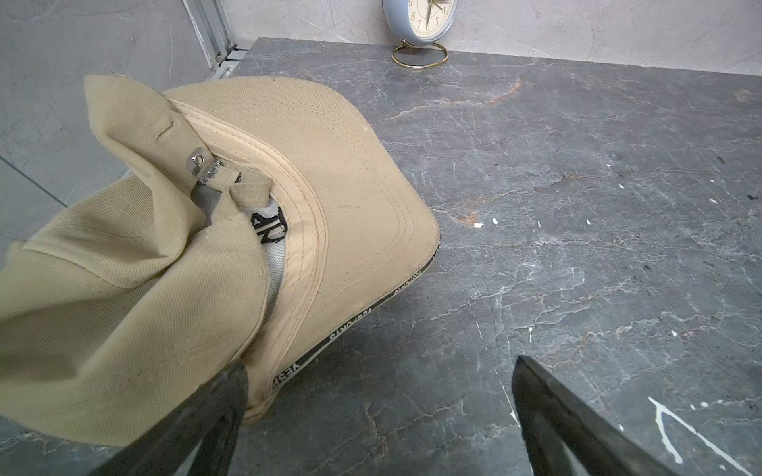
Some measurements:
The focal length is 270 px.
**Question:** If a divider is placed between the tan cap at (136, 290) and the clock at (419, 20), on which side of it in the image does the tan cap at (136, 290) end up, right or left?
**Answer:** left

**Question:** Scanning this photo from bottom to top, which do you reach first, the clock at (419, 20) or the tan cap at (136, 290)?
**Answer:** the tan cap

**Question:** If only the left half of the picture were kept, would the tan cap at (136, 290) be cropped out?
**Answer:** no

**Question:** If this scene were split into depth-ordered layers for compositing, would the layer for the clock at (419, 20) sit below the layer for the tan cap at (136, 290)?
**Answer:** yes

